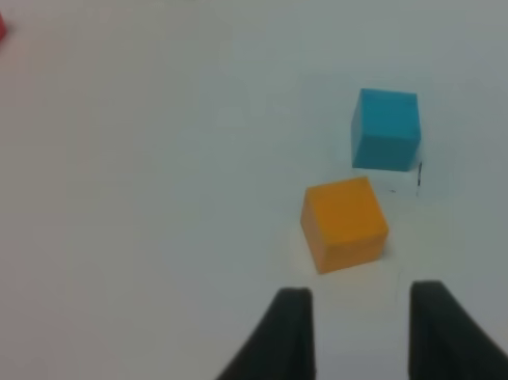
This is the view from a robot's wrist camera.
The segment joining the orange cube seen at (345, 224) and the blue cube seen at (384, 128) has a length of 8.1 cm.
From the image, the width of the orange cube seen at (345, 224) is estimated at 5.0 cm.
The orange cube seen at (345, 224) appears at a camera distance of 36.7 cm.
